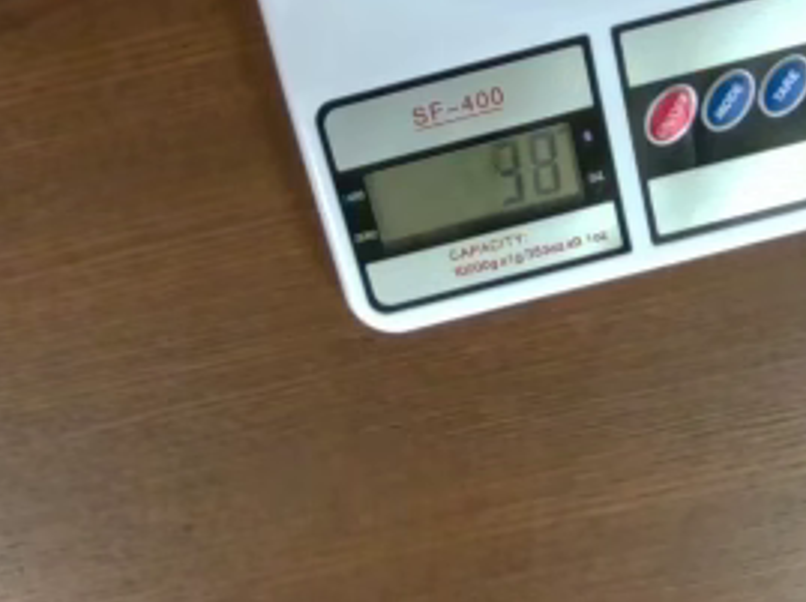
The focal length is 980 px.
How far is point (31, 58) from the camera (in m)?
0.253
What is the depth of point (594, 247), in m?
0.249
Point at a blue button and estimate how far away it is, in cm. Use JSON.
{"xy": [792, 76], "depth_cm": 23.8}
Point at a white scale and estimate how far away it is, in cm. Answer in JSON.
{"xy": [597, 49], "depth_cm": 23.4}
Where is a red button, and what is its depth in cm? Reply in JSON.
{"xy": [672, 112], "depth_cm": 23.9}
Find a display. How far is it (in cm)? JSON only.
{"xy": [510, 178], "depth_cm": 24.2}
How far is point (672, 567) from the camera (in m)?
0.283
